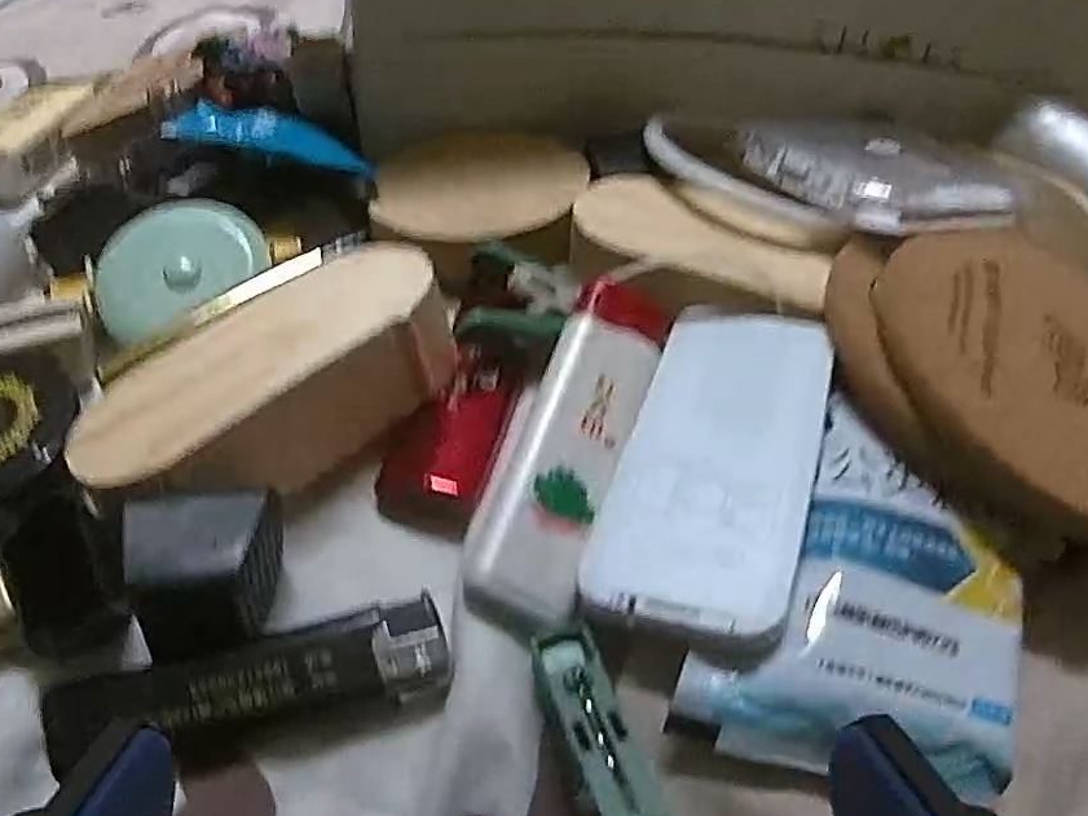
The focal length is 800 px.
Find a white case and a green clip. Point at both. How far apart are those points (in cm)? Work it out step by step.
White case: pixel (701, 519), depth ≈ 14.2 cm
Green clip: pixel (580, 706), depth ≈ 12.9 cm
Offset in the image plane ≈ 3.9 cm
Depth offset = 14.2 − 12.9 = 1.3 cm
Straight-line distance = √(offset in the image plane² + depth offset²) = √(3.9² + 1.3²) = 4.1 cm
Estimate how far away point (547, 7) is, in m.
0.212
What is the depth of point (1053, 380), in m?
0.143
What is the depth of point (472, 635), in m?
0.146
